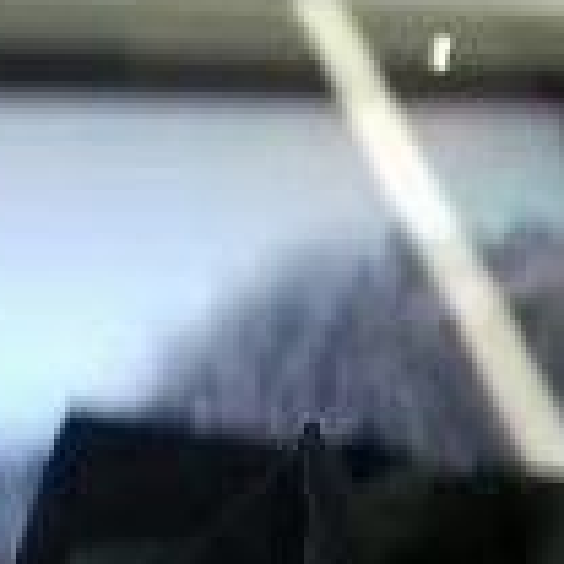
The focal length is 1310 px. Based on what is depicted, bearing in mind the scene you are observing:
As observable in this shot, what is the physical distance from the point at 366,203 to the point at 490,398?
15.6 cm

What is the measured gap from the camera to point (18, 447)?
0.61m

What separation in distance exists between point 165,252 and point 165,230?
17mm

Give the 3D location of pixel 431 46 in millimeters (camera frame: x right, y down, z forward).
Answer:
(106, -167, 947)

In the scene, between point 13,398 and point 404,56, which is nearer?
point 13,398

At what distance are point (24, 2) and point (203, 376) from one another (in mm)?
290

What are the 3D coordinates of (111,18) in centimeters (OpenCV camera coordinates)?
(-10.7, -16.4, 84.4)

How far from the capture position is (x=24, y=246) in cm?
70.0

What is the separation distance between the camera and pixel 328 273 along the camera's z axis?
2.493 feet

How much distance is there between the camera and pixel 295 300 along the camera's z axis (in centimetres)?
73.6

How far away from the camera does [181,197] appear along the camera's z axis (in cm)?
76.6

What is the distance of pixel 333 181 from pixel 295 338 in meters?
0.14

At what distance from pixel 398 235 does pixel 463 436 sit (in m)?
0.15

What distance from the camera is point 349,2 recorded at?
3.148ft

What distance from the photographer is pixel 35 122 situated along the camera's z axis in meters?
0.77

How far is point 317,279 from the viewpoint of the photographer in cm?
75.4

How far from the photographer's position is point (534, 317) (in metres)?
0.80

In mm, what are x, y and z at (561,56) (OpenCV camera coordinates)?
(209, -168, 996)

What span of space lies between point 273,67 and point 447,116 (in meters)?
0.13
